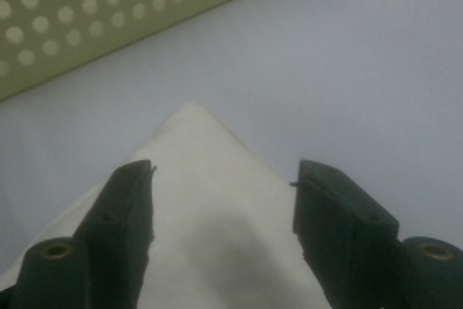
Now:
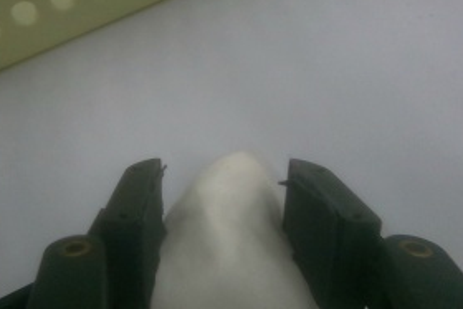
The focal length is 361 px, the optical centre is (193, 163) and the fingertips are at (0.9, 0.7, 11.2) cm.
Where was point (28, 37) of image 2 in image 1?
[52, 63]
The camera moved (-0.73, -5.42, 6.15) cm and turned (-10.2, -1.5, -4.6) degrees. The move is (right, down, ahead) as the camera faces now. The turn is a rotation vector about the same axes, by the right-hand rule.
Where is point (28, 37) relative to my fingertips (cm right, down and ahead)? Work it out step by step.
Same point in image 1: (52, 63)
Lens distortion: small
Without the rotation = (52, 63) rotated by (10.2, 1.5, 4.6) degrees = (65, -21)
Shift in y = -21 - 37 = -58 px
Pixels from centre = -21 - 163 = -184 px
Depth = (focal length * move down - pixels from centre * move ahead) / shift = (361 * (-5.42) - (-184) * 6.15) / (-58) = (-1956.62 - (-1131.6)) / (-58) = -825.02 / (-58) = 14.2 cm
Right of the camera = (x - centre x) * depth / focal length = (28 - 193) * 14.2 / 361 = -6.5 cm
Down from the camera = (y - centre y) * depth / focal length = (37 - 163) * 14.2 / 361 = -5.0 cm
From the fingertips = (right, down, depth) - fingertips = (-6.5, -5.0, 14.2) - (0.9, 0.7, 11.2) = (-7.4, -5.7, 3.0) cm
Between the fingers? no
